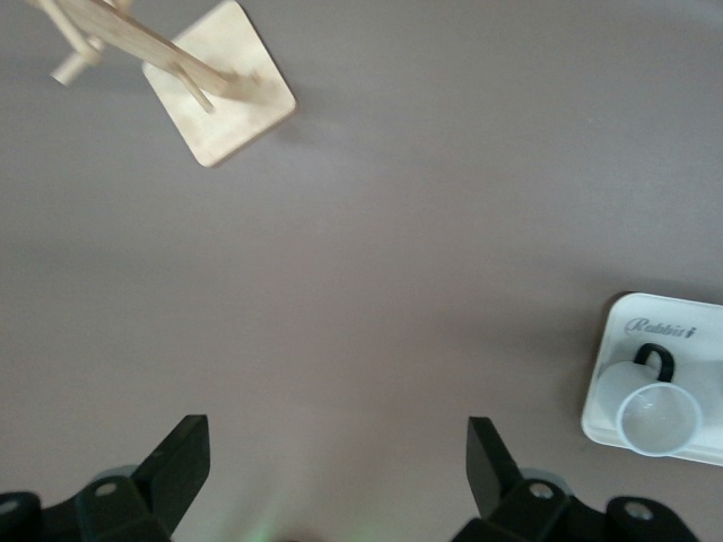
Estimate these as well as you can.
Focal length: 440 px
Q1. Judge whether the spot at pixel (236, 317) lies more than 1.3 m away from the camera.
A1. No

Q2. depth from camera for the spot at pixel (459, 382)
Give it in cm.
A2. 63.0 cm

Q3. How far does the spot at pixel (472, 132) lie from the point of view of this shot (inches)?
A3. 22.4 in

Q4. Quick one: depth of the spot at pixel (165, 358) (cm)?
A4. 67.8 cm

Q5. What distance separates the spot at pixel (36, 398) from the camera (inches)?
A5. 28.3 in

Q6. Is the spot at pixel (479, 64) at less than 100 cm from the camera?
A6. Yes

